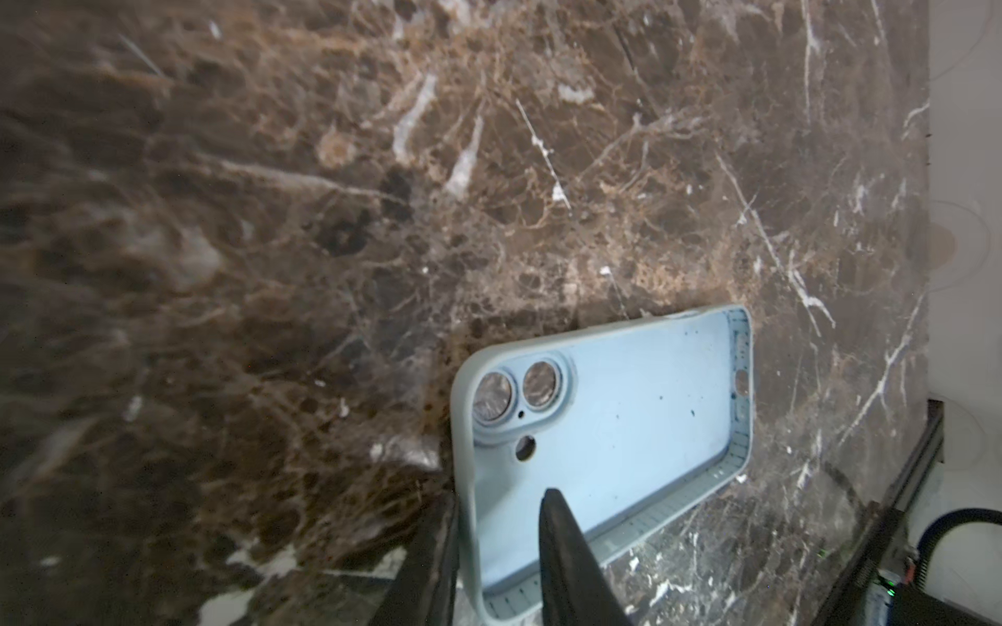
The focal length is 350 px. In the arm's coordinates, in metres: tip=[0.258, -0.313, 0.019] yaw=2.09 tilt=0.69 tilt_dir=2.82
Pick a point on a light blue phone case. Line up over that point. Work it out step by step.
Light blue phone case: pixel (638, 435)
Going straight down, the gripper lands at: (478, 501)
Offset right in the image ~ 0.071 m
Offset up in the image ~ 0.005 m
Image right, in the arm's axes = (cos(yaw), sin(yaw)) = (cos(2.09), sin(2.09)) = (-0.496, 0.868)
Image up, in the arm's axes = (-sin(yaw), cos(yaw)) = (-0.868, -0.496)
Move = offset right * image right + offset up * image up = 0.071 * (-0.496, 0.868) + 0.005 * (-0.868, -0.496) = (-0.040, 0.059) m
Goal = tip + move = (0.258, -0.313) + (-0.040, 0.059) = (0.218, -0.254) m
Length of the move = sqrt((-0.040)**2 + 0.059**2) = 0.071 m
Already lined up (within 0.02 m)? 0.071 >= 0.02, so no
